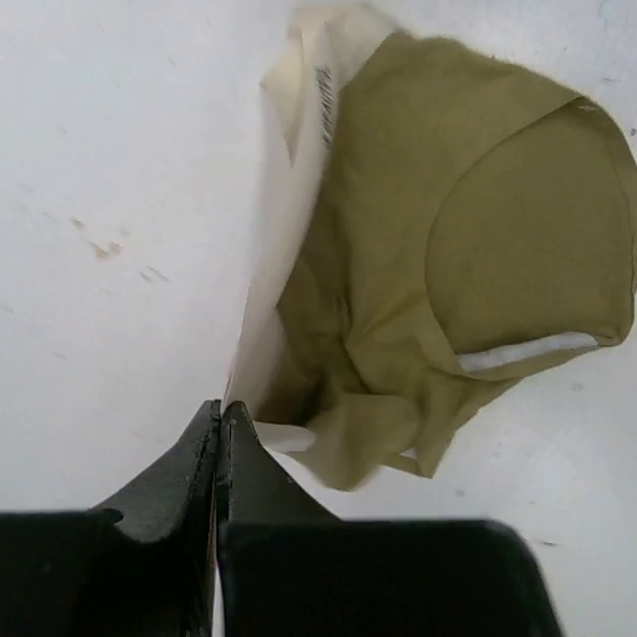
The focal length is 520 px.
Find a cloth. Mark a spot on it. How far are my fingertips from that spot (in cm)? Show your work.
Where the fingertips would meet: pixel (226, 408), depth ≈ 14.8 cm
Cloth: pixel (469, 259), depth ≈ 29.1 cm
Ahead = object depth - fingertip depth = 29.1 - 14.8 = 14.3 cm
Right of the fingertips ≈ 12.9 cm
Down from the fingertips ≈ -6.0 cm
Distance = sqrt(ahead^2 + right^2 + down^2) = sqrt(14.3^2 + 12.9^2 + (-6.0)^2) = 20.2 cm
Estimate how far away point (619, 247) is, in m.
0.265
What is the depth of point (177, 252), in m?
0.359
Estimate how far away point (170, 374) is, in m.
0.376
